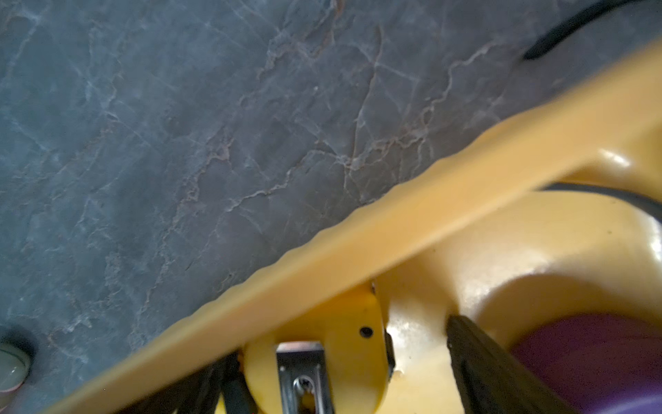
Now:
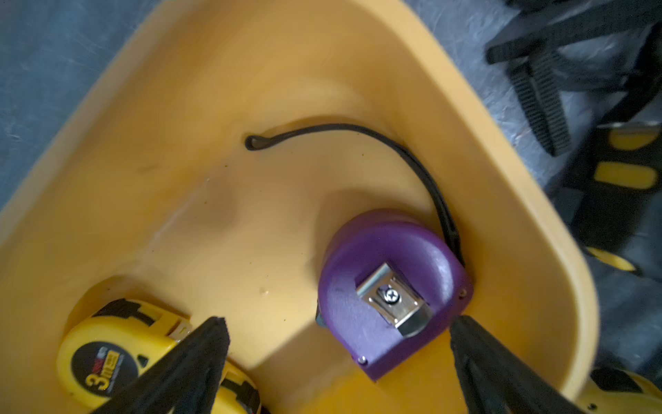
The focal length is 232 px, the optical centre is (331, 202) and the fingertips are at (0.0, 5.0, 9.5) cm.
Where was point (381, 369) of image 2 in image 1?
out of view
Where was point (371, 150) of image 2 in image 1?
[621, 229]
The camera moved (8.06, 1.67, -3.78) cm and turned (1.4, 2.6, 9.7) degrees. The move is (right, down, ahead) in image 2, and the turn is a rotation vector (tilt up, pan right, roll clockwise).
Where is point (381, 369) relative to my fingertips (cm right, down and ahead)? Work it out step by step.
Match in image 1: out of view, so can't triangulate
Estimated depth ≈ 11.4 cm
Right of the camera ≈ 2.5 cm
Down from the camera ≈ 7.7 cm
Offset = (right, down, depth) - fingertips = (2.5, 7.7, 11.4) - (0.0, 5.0, 9.5) = (2.5, 2.7, 1.9) cm
Between the fingers? no
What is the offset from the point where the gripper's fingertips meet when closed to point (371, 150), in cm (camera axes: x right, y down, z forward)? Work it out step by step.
Match in image 1: (621, 229)
Lens distortion: small
Without the rotation = (621, 229) rotated by (-1.4, -2.6, -9.7) degrees = (596, 187)
Parallax in x = 596 - 371 = 225 px
Pixels from centre = 596 - 331 = 265 px
Depth = (focal length · move right - pixels from centre · move ahead) / parallax = (232 · 8.06 - 265 · (-3.78)) / 225 = (1869.92 - (-1001.7)) / 225 = 2871.62 / 225 = 12.8 cm
Right of the camera ≈ 2.2 cm
Down from the camera ≈ -2.7 cm
Offset = (right, down, depth) - fingertips = (2.2, -2.7, 12.8) - (0.0, 5.0, 9.5) = (2.2, -7.7, 3.3) cm
Between the fingers? no
